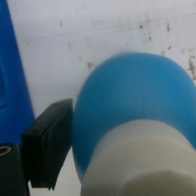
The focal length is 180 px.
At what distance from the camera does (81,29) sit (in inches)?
8.46

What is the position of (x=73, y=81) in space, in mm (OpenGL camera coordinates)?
(-30, 21, -230)

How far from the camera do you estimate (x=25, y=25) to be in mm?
223

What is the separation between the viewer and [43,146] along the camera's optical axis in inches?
2.82

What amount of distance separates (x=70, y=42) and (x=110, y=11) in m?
0.06

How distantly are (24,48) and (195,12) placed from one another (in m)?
0.21

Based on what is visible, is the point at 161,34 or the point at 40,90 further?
the point at 40,90

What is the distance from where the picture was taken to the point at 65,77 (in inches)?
9.07

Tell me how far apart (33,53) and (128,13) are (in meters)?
0.12

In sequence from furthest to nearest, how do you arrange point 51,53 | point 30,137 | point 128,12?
point 51,53, point 128,12, point 30,137

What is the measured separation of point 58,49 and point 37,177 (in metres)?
0.18

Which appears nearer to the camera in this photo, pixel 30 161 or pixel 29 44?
pixel 30 161

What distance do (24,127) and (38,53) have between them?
9.0cm

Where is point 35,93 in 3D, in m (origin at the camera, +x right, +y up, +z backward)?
(-0.080, 0.006, -0.240)

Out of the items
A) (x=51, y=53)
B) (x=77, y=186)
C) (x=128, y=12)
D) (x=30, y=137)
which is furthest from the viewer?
(x=77, y=186)

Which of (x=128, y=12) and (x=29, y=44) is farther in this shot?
(x=29, y=44)

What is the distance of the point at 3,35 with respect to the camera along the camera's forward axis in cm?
20.3

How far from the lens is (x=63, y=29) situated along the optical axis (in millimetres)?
218

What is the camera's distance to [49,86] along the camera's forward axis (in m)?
0.24

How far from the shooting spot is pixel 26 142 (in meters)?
0.07

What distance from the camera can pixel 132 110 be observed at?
71 millimetres

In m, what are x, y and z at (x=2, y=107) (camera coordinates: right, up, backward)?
(-0.094, -0.009, -0.187)

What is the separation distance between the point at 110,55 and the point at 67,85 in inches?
2.58
